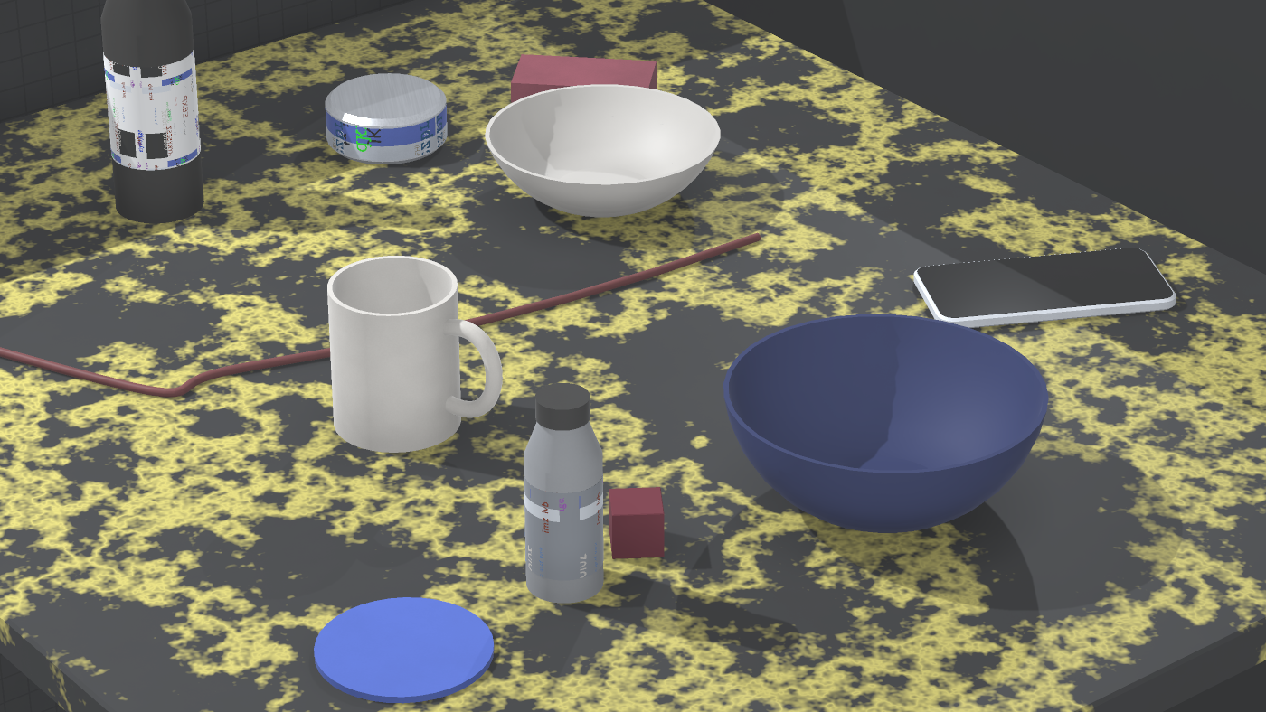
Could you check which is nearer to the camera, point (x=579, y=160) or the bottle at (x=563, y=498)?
The bottle at (x=563, y=498).

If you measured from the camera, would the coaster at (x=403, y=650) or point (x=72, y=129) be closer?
The coaster at (x=403, y=650).

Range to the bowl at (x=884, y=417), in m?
About 2.09 m.

